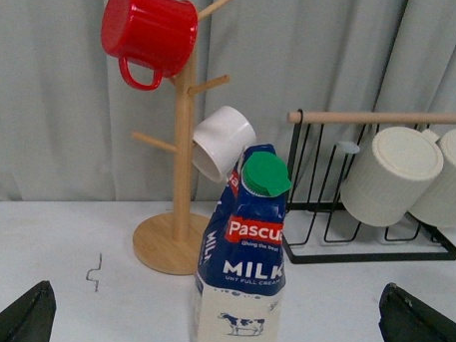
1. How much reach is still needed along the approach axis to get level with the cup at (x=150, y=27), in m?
0.302 meters
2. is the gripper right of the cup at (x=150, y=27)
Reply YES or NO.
YES
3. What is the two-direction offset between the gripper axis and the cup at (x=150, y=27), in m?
left by 0.029 meters, then up by 0.029 meters
